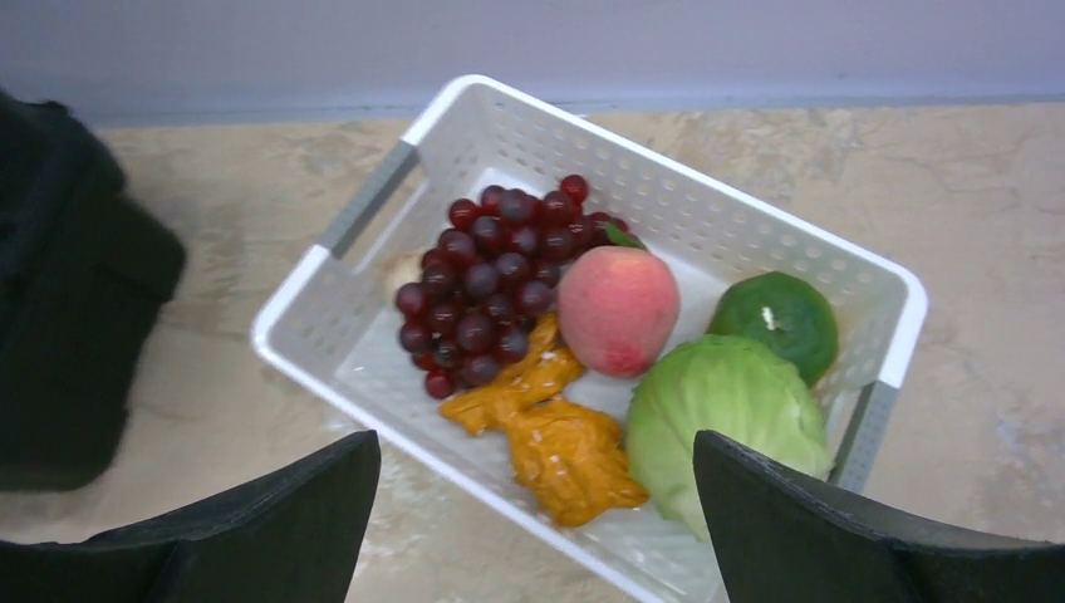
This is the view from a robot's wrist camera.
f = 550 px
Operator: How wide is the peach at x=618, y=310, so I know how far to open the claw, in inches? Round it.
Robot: 3
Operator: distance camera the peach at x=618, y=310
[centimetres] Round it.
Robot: 30
